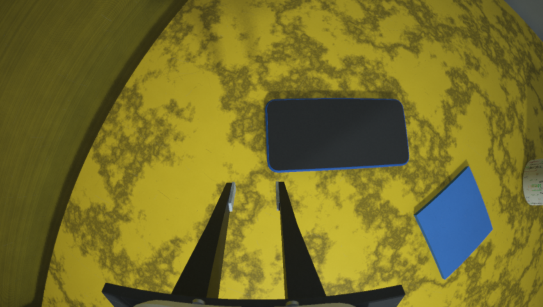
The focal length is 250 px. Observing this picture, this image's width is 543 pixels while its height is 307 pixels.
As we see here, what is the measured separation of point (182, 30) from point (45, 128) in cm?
21.9

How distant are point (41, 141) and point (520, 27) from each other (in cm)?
86.0

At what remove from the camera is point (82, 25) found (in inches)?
8.27

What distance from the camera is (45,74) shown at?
19.3 cm

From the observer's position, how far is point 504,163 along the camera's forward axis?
0.259 meters

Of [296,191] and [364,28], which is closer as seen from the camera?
[296,191]

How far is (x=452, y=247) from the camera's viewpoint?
23.9 centimetres

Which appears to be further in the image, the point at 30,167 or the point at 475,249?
the point at 475,249

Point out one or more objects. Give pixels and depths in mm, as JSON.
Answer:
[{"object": "phone", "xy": [335, 133], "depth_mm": 253}, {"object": "tile", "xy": [454, 222], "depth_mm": 243}]

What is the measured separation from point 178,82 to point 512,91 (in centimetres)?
50.9

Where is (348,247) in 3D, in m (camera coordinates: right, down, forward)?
(0.082, 0.100, 0.247)

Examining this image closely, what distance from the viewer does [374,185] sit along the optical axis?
0.255 m

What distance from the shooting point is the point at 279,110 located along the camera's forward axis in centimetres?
25.6

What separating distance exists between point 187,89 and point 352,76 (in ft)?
0.620

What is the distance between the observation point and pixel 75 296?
0.233m

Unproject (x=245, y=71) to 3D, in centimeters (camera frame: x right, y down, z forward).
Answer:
(-2.9, -9.2, 27.0)

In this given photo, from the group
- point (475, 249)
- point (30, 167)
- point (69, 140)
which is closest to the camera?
point (30, 167)

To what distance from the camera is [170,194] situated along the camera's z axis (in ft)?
0.830
